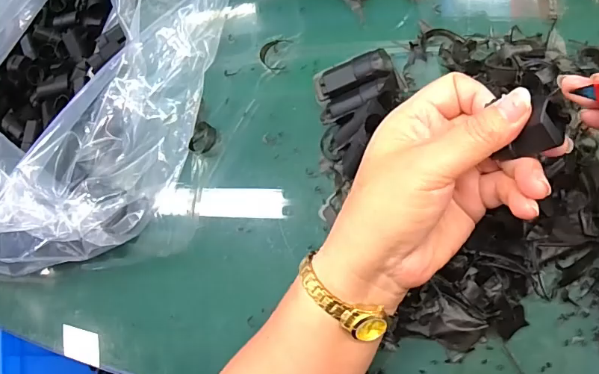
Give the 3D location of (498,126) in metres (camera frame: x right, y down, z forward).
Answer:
(0.092, -0.029, 0.199)

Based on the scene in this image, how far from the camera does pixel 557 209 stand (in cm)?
27.6

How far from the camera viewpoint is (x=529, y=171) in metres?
0.192

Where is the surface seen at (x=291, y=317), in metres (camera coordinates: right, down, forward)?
(-0.007, 0.073, 0.254)

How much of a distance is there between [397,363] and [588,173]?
195 millimetres

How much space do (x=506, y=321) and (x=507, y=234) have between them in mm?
61

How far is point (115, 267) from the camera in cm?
43.2

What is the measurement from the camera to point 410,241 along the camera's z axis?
21.7 cm

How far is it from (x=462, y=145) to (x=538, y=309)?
15.9 cm

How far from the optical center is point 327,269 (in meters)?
0.238

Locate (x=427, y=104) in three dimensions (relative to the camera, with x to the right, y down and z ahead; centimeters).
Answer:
(6.7, -4.4, 23.5)

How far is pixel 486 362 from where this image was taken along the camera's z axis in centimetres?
28.8

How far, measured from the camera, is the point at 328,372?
0.254 m

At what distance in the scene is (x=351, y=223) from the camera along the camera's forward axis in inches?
8.92

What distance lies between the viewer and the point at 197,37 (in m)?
0.400
